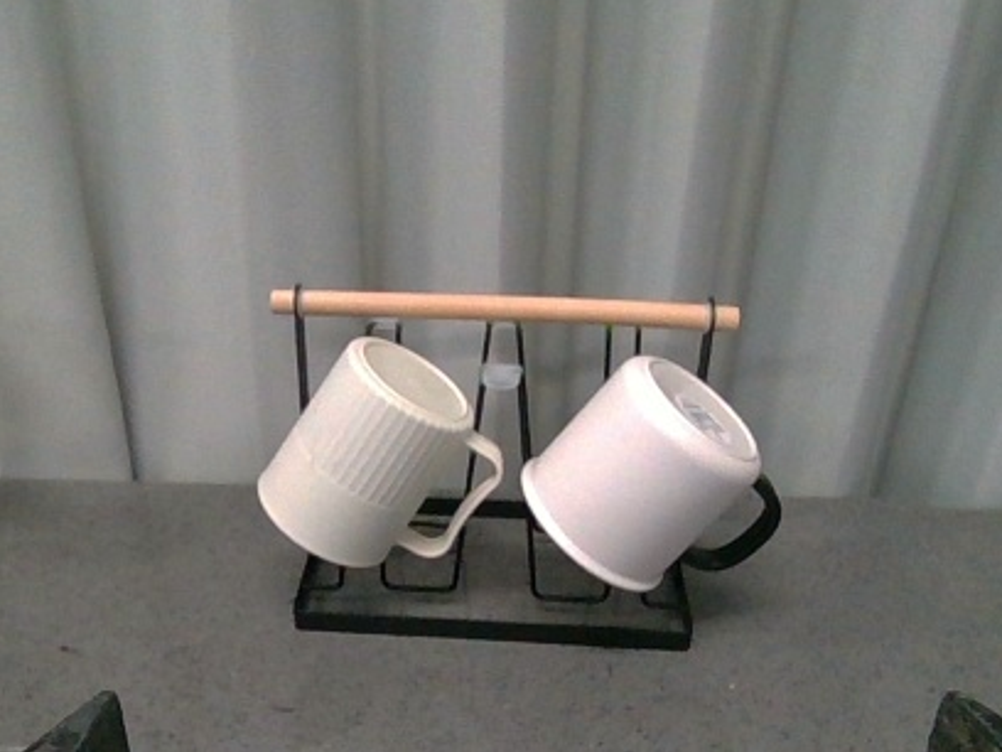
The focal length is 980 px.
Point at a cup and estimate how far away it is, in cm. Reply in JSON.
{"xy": [386, 423], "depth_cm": 48.6}
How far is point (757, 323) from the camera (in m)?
0.680
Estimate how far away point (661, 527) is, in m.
0.478
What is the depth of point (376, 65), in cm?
59.4
